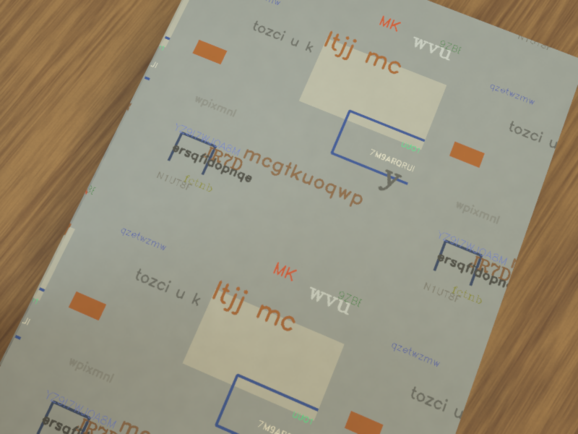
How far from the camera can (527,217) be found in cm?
20.8

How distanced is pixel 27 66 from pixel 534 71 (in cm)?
18.1

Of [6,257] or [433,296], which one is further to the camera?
[6,257]

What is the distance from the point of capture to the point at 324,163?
0.211 m

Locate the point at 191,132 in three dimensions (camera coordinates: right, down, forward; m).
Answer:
(-0.032, -0.028, 0.213)

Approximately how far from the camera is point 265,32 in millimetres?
220

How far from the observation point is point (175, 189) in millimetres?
209

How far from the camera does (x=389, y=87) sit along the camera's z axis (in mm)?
216

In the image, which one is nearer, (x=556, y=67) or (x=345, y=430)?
(x=345, y=430)

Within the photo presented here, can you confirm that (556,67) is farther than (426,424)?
Yes

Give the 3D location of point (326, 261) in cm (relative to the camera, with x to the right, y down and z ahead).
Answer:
(1.2, 1.4, 20.4)

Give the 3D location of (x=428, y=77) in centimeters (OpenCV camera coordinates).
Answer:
(4.7, -4.7, 21.7)

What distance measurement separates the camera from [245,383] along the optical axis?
196mm

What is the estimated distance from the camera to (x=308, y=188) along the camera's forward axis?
0.209 m

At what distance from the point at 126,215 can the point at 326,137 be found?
69 mm

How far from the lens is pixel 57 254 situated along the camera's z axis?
20.4 centimetres

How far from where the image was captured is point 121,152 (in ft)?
0.692

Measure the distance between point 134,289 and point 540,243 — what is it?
0.140m

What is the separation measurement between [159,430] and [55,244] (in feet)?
0.250

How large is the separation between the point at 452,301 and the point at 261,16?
0.375ft
